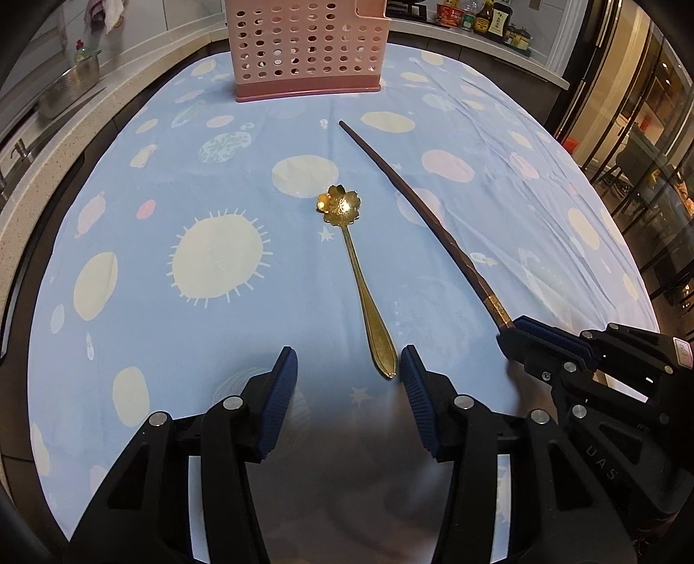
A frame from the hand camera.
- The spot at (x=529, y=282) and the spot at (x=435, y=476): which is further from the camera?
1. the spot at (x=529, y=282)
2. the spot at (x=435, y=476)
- 1
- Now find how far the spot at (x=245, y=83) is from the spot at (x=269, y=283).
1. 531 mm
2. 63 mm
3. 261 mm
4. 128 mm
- 3
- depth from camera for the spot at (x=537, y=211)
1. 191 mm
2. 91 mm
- 1
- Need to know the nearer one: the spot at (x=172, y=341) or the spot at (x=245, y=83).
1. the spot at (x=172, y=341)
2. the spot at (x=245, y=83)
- 1
